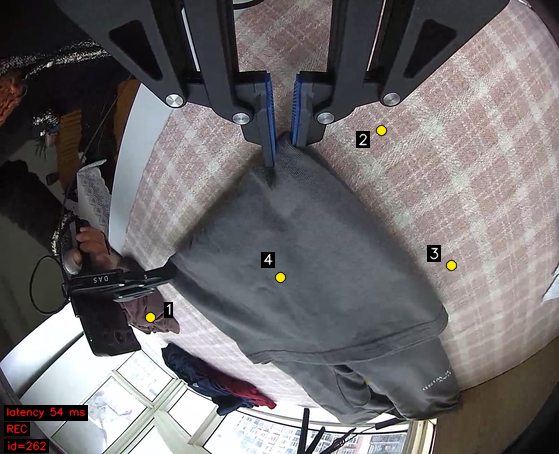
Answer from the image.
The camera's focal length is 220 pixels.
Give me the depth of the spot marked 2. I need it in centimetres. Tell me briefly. The spot marked 2 sits 10.7 cm from the camera.
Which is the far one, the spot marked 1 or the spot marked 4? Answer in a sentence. Seen from the camera, of the spot marked 1 and the spot marked 4 the further one is the spot marked 1.
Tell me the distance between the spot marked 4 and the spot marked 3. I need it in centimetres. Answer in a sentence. The 3D distance between the spot marked 4 and the spot marked 3 comes to 13.8 cm.
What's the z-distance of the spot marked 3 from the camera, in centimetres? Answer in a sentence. The camera is separated from the spot marked 3 by 12.3 cm.
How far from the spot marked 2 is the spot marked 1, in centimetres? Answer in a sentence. Measured in 3D, the distance from the spot marked 1 to the spot marked 2 is 44.5 cm.
